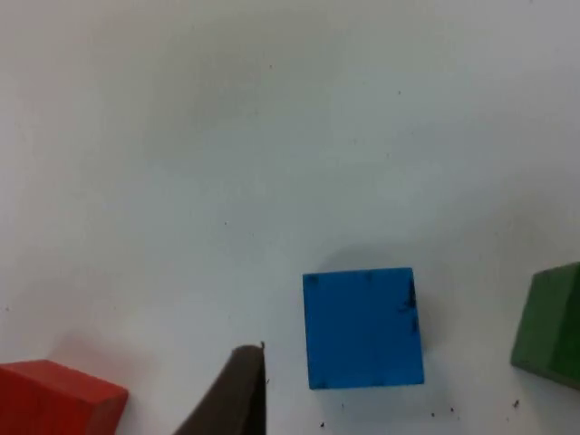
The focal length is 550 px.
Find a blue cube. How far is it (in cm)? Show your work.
Location: (363, 337)
Endpoints: (359, 271), (366, 386)
Apparent span = √((366 − 359)² + (386 − 271)²) = 115 px
Actual span ≈ 4.7 cm
Distance = focal length × actual span ÷ apparent span = 550 × 4.7 ÷ 115 = 22.5 cm
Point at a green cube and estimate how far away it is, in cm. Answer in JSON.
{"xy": [546, 348], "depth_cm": 23.7}
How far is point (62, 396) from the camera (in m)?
0.232
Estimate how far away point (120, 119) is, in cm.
30.5
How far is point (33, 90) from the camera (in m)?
0.309
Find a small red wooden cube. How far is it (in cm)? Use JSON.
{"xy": [47, 398], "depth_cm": 23.2}
